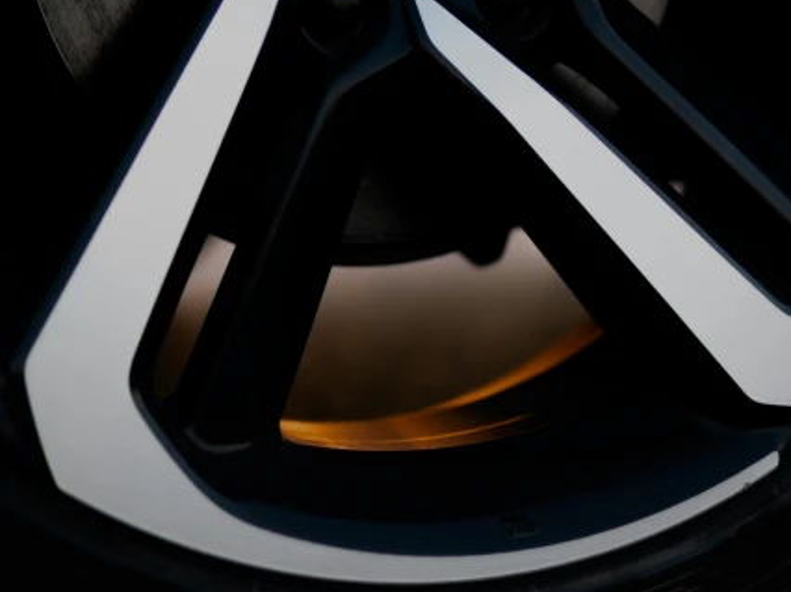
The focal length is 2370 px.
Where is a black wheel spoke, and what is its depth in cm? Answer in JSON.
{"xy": [279, 277], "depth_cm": 88.6}
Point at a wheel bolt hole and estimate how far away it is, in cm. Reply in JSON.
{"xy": [342, 4], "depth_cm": 88.8}
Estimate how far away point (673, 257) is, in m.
0.899
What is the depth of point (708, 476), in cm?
91.7
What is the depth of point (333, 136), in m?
0.889
